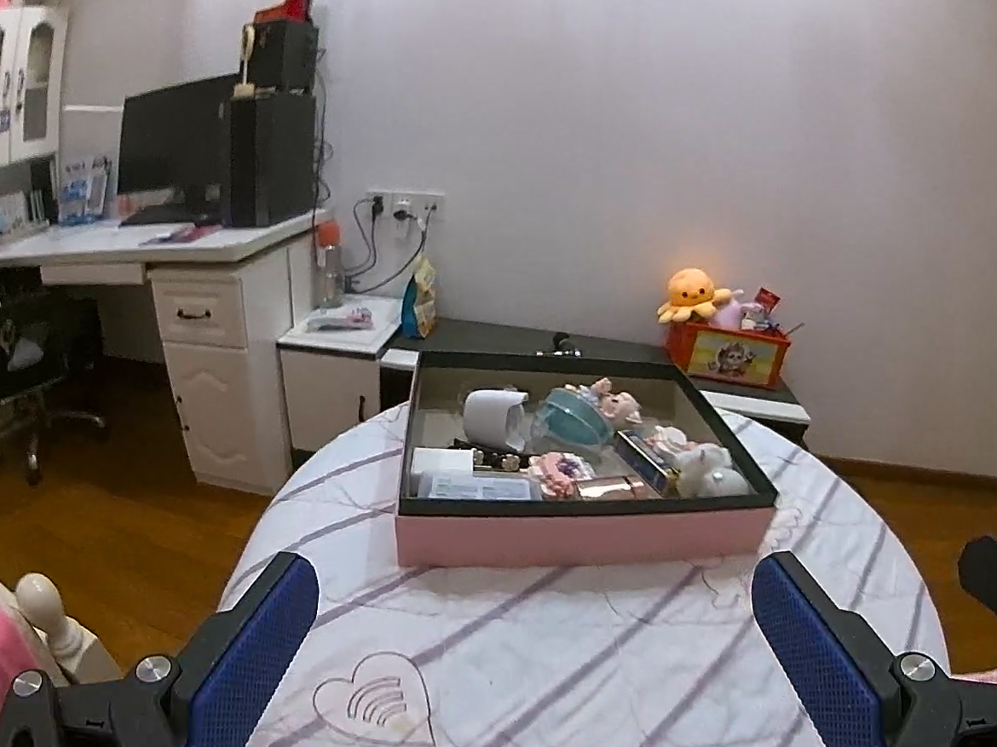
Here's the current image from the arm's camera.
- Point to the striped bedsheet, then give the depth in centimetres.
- (544, 697), 25.8 centimeters
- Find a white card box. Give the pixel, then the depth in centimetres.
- (440, 462), 40.5 centimeters
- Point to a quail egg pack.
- not in the image
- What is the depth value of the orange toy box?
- 138.0 centimeters
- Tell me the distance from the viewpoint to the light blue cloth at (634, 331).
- not in the image
